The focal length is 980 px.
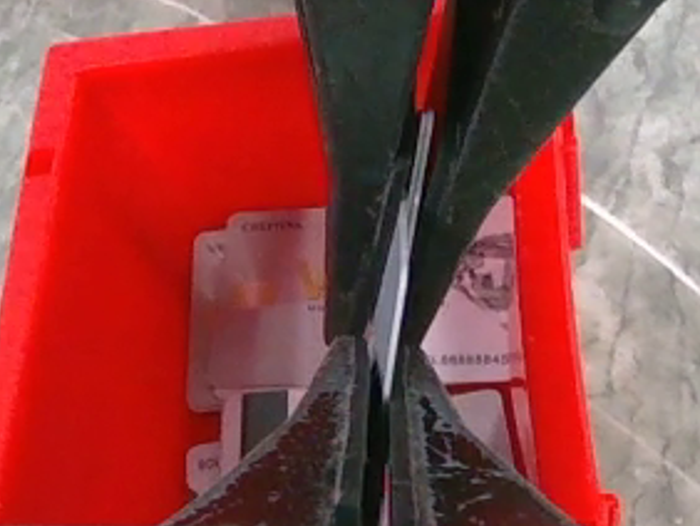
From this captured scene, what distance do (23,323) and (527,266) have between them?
0.103m

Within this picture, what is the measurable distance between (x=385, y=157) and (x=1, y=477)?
111mm

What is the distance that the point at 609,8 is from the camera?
10.5 cm

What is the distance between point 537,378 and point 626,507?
0.079 metres

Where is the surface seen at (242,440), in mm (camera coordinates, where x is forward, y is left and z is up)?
(256, 28, -46)

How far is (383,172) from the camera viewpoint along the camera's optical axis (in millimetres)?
128

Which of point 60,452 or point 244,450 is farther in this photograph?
point 244,450

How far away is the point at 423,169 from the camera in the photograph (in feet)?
0.442

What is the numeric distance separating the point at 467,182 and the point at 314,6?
0.036 metres

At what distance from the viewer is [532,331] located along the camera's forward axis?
0.181 metres

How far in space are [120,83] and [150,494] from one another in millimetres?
100

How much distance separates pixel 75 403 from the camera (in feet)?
0.707

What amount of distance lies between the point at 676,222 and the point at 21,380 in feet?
0.570

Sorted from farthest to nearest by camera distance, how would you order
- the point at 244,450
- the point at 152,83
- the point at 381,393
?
the point at 244,450 → the point at 152,83 → the point at 381,393

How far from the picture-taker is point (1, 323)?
0.205 metres

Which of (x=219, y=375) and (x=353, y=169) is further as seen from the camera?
(x=219, y=375)

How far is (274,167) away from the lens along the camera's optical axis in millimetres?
269

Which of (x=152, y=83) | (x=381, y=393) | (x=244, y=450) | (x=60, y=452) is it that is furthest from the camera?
(x=244, y=450)

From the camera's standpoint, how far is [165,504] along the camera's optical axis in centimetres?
24.9

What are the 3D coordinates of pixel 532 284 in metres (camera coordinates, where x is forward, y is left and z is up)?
(0.187, -0.035, -0.004)

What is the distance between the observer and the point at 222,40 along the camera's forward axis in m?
0.227

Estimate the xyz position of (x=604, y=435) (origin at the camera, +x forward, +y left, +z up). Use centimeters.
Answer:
(24.5, -6.5, -4.4)

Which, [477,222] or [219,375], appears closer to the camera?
[477,222]
